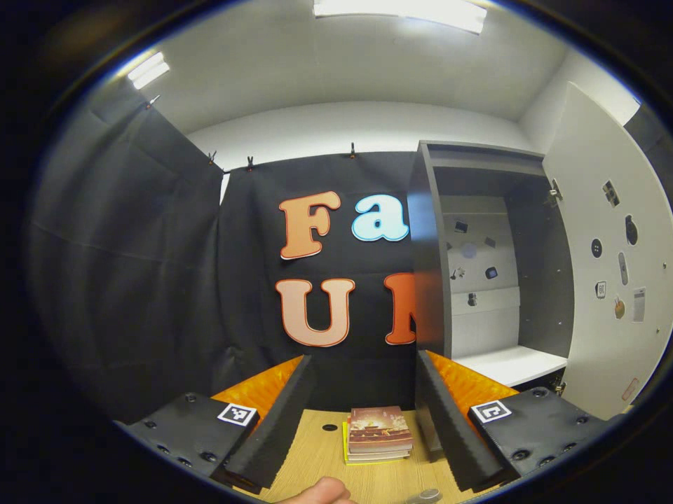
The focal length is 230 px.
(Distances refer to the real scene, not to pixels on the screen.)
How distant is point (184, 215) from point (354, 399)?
0.410m

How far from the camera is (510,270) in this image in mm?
196

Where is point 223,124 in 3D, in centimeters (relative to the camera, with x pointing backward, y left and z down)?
(-73.8, 51.5, -62.7)

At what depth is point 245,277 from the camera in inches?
13.09

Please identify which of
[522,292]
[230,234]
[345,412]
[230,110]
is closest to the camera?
[522,292]

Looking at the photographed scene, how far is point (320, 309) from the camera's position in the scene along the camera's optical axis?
291 millimetres

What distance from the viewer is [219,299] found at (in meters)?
0.331

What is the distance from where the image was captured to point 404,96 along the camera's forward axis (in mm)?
668

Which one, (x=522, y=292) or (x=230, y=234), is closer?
(x=522, y=292)

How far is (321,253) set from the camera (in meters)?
0.312

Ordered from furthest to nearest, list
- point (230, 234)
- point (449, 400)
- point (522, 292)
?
1. point (230, 234)
2. point (522, 292)
3. point (449, 400)

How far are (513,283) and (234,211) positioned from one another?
1.459ft

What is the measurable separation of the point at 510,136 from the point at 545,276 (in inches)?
31.75

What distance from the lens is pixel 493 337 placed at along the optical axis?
0.184m

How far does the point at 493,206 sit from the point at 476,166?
4.04 inches

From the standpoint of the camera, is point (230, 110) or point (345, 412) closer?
point (345, 412)

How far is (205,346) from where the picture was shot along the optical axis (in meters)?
0.279

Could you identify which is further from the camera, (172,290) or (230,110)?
(230,110)

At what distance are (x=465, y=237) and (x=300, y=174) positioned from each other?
0.295m

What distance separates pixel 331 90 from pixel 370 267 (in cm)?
86.8

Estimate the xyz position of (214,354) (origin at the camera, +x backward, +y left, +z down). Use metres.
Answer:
(-0.284, 0.201, 0.181)

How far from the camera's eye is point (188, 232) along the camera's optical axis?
0.308m

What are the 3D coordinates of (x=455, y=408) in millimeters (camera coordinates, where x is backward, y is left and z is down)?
(-58, -44, 70)
